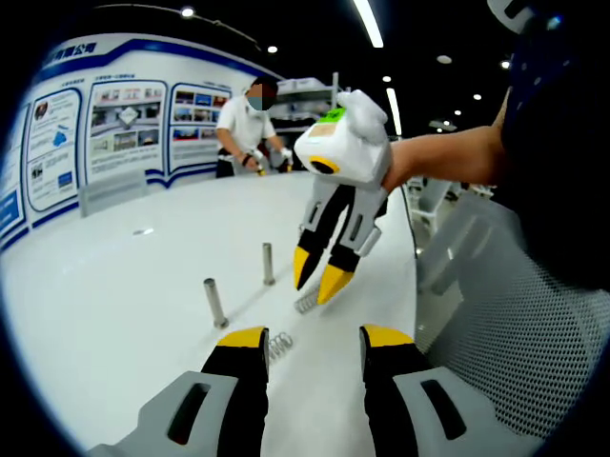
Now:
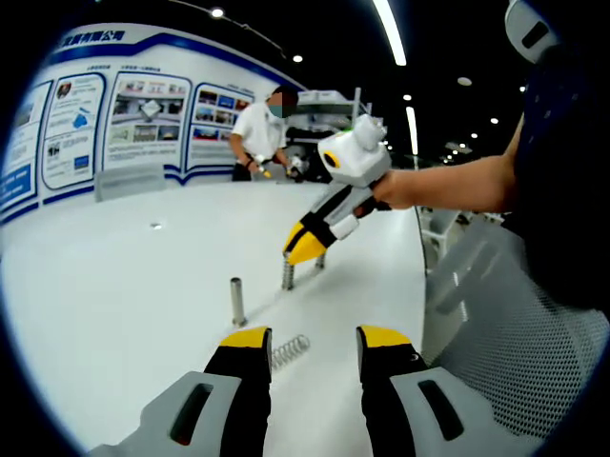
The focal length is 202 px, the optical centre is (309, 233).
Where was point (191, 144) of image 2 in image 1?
[171, 146]
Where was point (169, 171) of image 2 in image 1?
[152, 176]
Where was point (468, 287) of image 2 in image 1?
[461, 266]
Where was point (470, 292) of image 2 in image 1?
[463, 272]
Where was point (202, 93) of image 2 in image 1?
[178, 94]
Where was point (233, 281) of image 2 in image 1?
[206, 282]
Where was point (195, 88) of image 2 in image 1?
[171, 89]
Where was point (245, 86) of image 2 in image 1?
[221, 81]
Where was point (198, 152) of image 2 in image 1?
[180, 153]
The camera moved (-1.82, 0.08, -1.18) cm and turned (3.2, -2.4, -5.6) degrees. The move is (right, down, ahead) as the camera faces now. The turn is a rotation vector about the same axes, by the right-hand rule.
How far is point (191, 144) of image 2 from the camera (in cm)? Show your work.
Match in image 1: (171, 146)
Lens distortion: too large to triangulate
Depth by eye ≈ 192.6 cm
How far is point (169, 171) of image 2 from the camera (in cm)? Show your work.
Match in image 1: (152, 176)
Lens distortion: too large to triangulate
Depth by eye ≈ 180.7 cm
